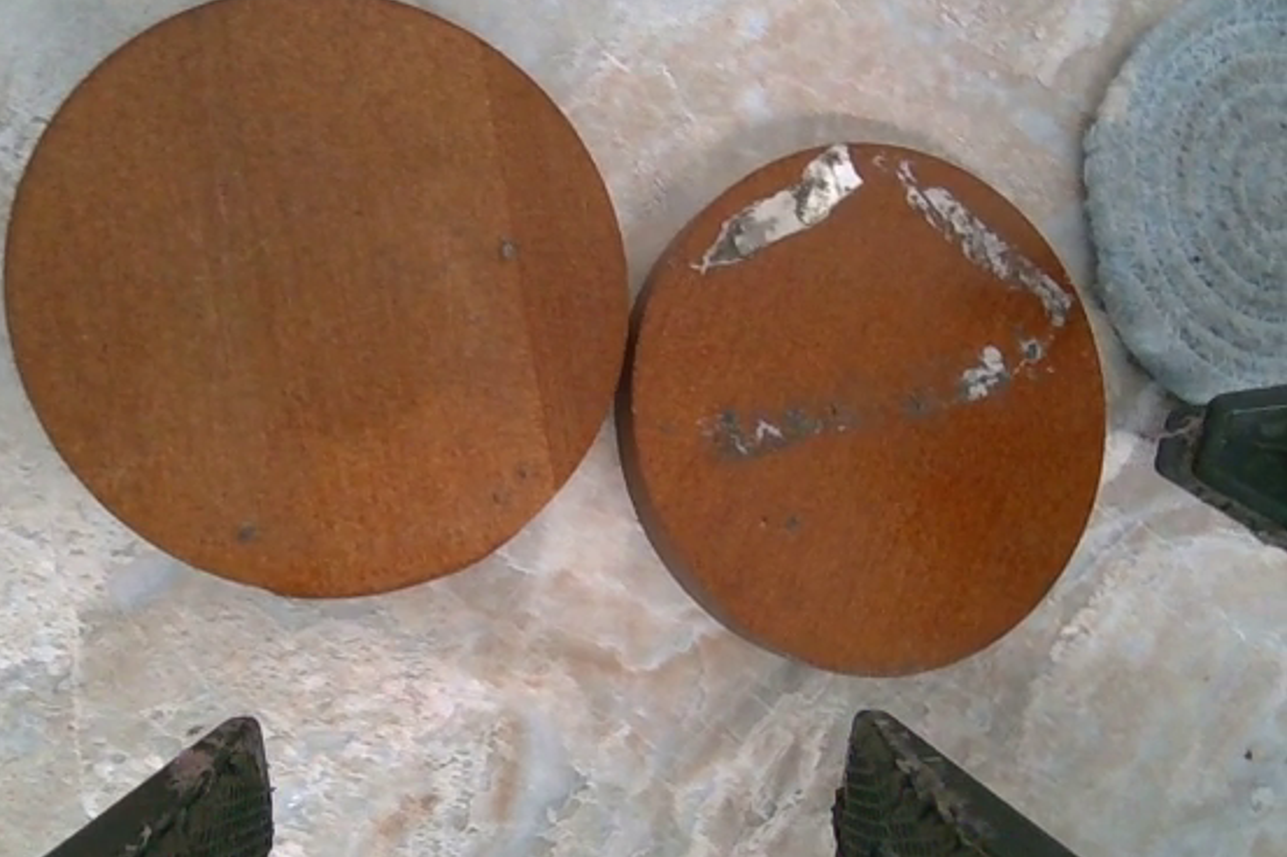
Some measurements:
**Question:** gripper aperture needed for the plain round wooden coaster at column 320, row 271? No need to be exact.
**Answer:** 4 inches or so.

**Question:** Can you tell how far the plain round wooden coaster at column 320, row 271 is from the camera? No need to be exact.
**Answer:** 6 inches.

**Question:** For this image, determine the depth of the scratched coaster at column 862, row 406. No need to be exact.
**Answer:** 7 inches.

